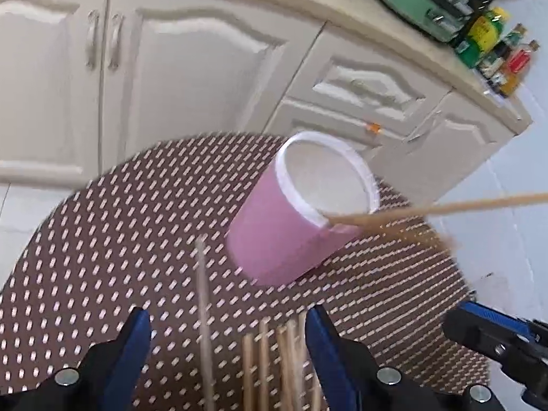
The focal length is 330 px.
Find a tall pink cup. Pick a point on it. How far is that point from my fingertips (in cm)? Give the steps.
Where the fingertips would meet: pixel (227, 315), depth ≈ 13.1 cm
Tall pink cup: pixel (280, 235), depth ≈ 22.2 cm
Forward = object depth − fingertip depth = 22.2 − 13.1 = 9.1 cm
Right of the fingertips ≈ 3.6 cm
Down from the fingertips ≈ -3.1 cm
Distance = √(forward² + right² + down²) = √(9.1² + 3.6² + (-3.1)²) = 10.3 cm
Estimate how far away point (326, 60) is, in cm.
60.5
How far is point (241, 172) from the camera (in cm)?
33.5
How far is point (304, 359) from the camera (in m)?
0.257
